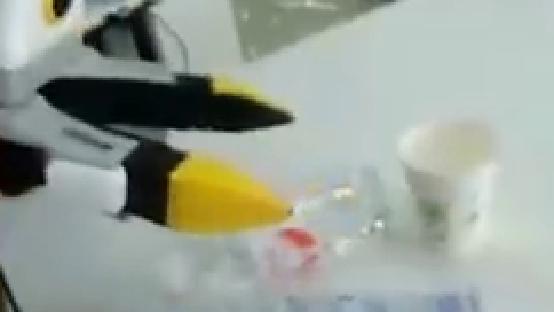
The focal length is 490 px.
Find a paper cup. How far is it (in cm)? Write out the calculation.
Position in the image: (447, 157)
Edge pixels: (447, 122), (447, 248)
Span in the image = 248 - 122 = 126 px
Actual span ≈ 9.2 cm
Depth = focal length * actual span / span in the image = 490 * 9.2 / 126 = 35.8 cm
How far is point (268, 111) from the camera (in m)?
0.270
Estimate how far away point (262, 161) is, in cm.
49.5
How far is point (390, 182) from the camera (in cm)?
43.1
